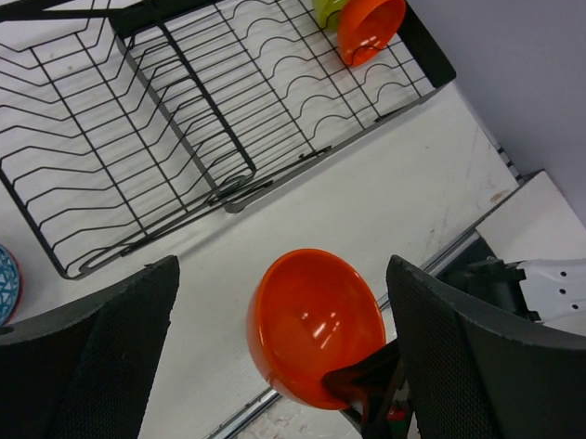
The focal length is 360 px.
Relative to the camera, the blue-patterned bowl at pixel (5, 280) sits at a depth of 0.391 m.
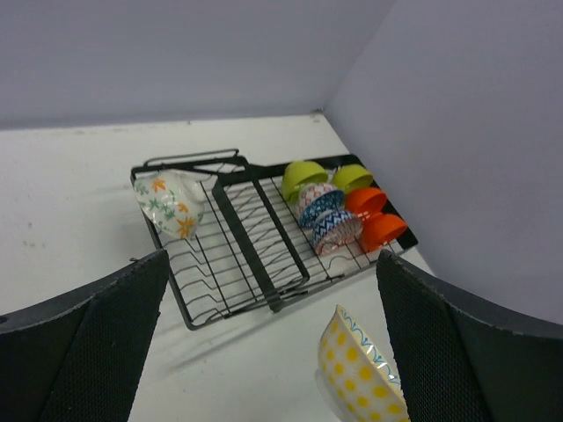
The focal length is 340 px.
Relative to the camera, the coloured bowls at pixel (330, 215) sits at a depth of 0.692 m.
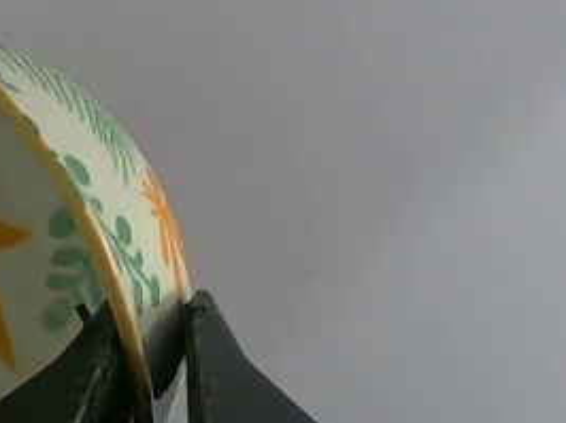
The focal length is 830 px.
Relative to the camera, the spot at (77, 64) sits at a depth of 0.740 m.
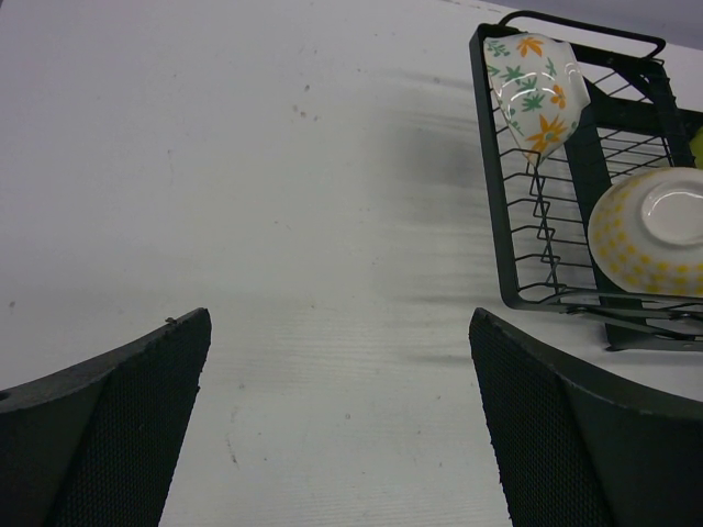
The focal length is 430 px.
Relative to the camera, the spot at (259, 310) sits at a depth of 0.381 m.
